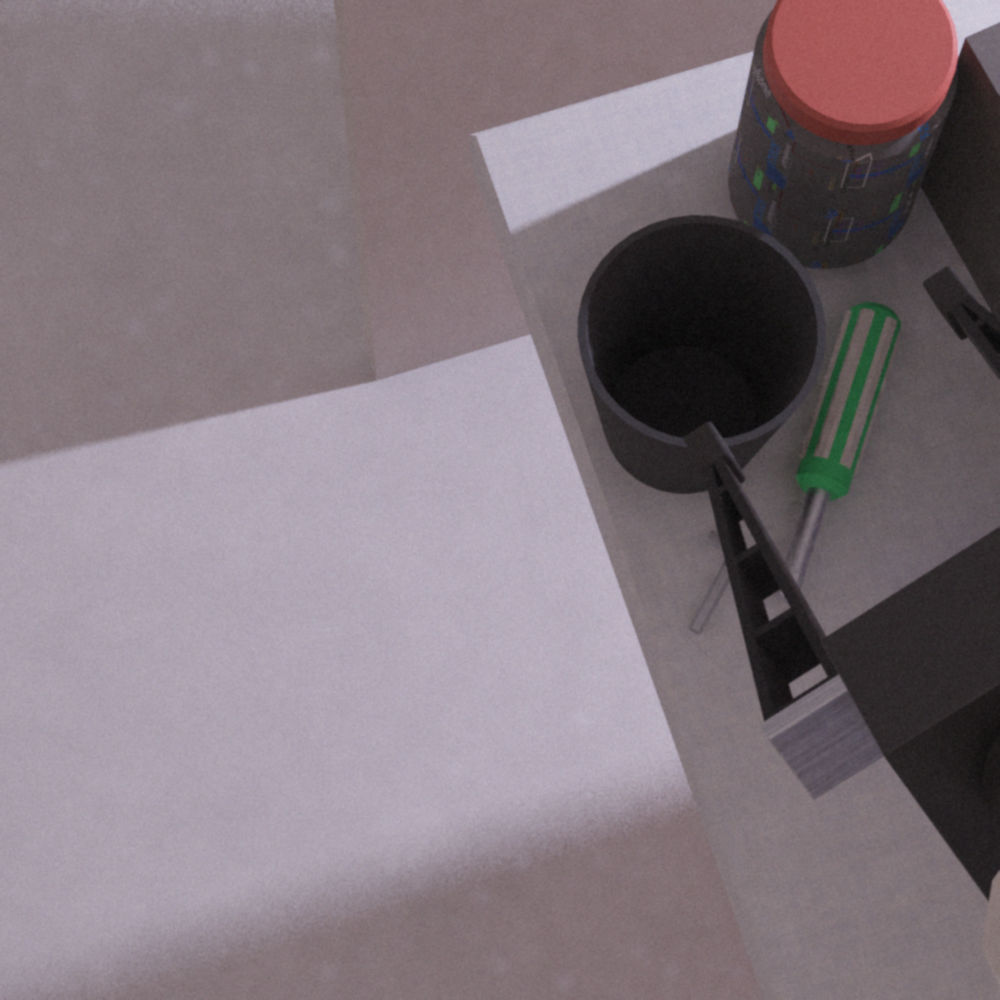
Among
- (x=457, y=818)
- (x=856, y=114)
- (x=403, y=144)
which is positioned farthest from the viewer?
(x=457, y=818)

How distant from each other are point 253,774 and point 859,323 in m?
0.784

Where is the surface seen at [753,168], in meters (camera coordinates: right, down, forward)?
(0.094, -0.123, 1.058)

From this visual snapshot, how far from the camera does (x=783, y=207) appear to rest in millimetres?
1061

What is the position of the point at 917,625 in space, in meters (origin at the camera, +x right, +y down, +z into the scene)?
(0.088, 0.027, 0.605)

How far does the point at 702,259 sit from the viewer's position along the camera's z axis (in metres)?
1.035

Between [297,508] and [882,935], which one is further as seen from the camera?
[297,508]

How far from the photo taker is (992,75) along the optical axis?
1002 millimetres

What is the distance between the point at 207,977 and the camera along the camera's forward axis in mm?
1732

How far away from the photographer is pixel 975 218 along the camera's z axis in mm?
1076

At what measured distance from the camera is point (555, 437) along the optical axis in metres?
1.837

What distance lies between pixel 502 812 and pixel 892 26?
33.68 inches

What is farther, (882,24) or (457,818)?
(457,818)

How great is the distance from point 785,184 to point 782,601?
0.510ft

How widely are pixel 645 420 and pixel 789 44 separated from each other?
0.163 meters

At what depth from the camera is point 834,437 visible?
1066mm

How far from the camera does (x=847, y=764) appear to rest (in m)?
0.639
